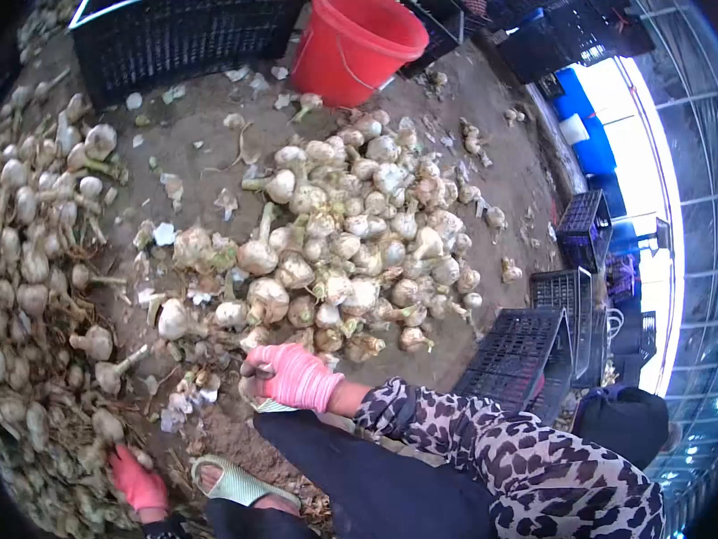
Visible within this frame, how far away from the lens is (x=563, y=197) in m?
1.498

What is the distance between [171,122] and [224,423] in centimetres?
55.5

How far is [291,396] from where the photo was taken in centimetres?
26.7

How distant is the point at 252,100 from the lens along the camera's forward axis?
1.510 ft

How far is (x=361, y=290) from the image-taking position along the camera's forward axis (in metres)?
0.453

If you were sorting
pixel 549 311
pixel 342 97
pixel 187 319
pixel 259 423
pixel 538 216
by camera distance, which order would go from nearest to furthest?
pixel 259 423
pixel 187 319
pixel 342 97
pixel 549 311
pixel 538 216

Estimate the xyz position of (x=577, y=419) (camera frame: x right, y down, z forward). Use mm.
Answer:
(1157, 804, 944)

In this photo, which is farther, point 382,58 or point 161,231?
point 382,58

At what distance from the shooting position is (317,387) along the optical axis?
27.2 cm

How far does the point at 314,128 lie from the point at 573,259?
5.299 ft

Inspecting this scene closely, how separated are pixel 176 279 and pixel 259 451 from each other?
34.3 cm

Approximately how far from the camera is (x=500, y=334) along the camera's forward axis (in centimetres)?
74.5

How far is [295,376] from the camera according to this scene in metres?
0.272

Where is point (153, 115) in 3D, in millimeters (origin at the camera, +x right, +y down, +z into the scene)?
(-391, -292, 352)

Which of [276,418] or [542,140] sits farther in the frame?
[542,140]

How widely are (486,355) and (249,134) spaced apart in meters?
0.803

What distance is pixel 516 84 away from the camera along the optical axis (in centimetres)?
130.4

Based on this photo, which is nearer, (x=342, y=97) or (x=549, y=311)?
(x=342, y=97)

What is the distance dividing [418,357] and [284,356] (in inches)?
16.93

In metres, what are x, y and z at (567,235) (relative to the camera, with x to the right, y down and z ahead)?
(1.186, -0.188, 1.232)

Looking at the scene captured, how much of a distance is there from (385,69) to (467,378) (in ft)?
2.565

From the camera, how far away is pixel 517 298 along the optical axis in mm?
915

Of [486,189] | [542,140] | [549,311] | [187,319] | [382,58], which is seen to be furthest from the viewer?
[542,140]
